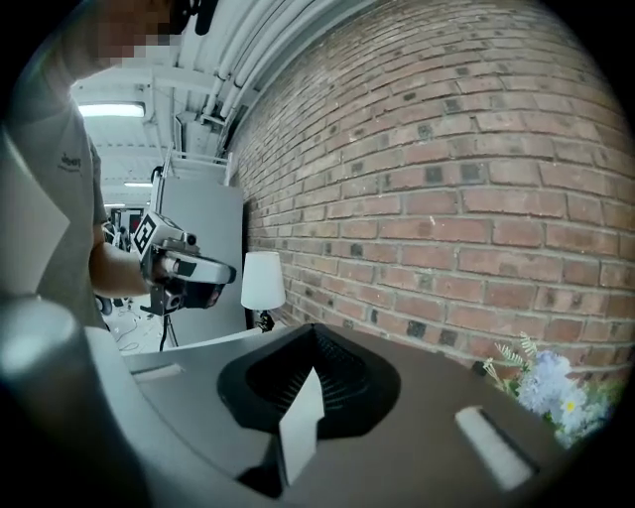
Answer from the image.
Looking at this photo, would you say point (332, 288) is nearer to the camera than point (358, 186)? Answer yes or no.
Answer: No
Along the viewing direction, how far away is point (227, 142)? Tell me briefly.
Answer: Roughly 174.4 cm.
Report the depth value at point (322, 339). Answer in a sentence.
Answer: Its depth is about 9.7 cm.
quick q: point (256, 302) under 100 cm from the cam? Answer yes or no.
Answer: Yes
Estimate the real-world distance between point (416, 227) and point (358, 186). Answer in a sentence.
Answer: That's roughly 19.3 cm.
